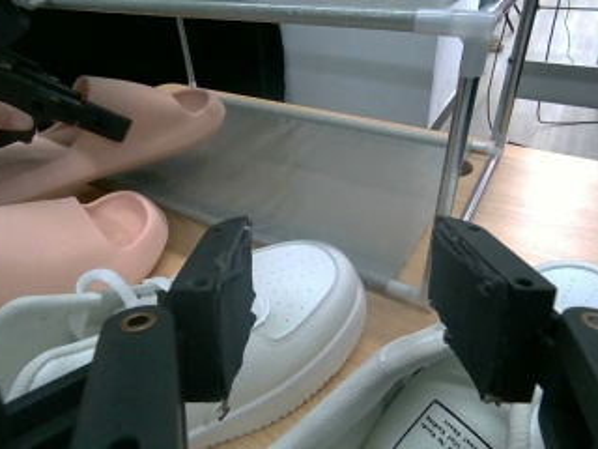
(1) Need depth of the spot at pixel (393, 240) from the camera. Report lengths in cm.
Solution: 35.1 centimetres
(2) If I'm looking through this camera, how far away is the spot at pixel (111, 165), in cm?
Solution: 38.3 centimetres
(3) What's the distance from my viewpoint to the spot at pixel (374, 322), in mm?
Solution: 285 millimetres
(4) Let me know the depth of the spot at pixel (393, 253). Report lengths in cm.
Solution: 33.6 centimetres
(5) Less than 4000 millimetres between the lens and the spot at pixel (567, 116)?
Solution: Yep
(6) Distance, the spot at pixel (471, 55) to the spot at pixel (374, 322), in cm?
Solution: 18.0 centimetres
